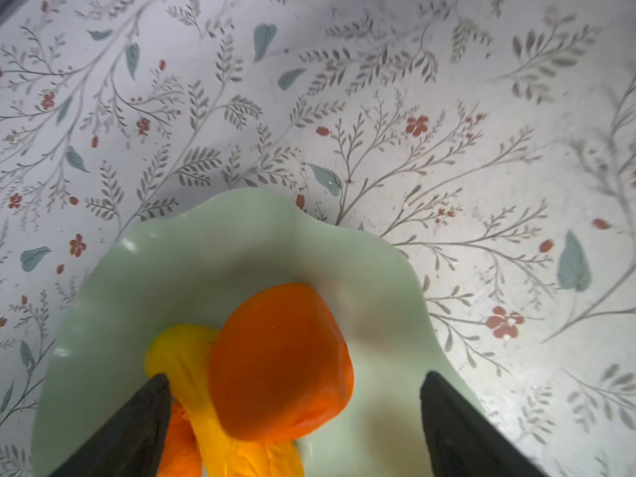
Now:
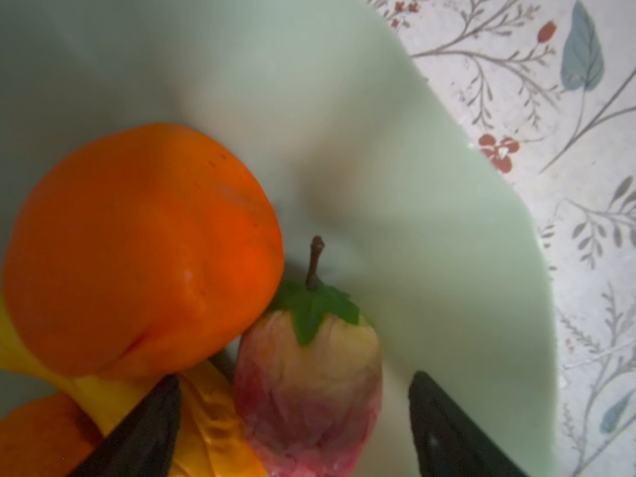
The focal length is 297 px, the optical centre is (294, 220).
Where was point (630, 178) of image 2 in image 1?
[616, 365]
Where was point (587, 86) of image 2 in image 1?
[578, 288]
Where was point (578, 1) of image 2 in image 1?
[570, 231]
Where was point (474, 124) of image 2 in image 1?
[489, 297]
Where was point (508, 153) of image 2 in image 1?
[515, 324]
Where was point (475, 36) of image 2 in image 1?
[493, 239]
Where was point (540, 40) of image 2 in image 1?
[541, 250]
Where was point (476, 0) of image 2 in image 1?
[495, 217]
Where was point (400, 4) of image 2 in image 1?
[442, 210]
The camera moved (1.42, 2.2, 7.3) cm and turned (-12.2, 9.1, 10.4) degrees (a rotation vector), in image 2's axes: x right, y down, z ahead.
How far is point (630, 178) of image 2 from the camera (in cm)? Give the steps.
In image 1: (616, 365)
Lens distortion: small, but non-square pixels can throw off triangulation
Depth by eye: about 12.5 cm
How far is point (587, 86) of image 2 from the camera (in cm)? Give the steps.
In image 1: (578, 288)
Lens distortion: small, but non-square pixels can throw off triangulation
Depth by eye: about 12.2 cm
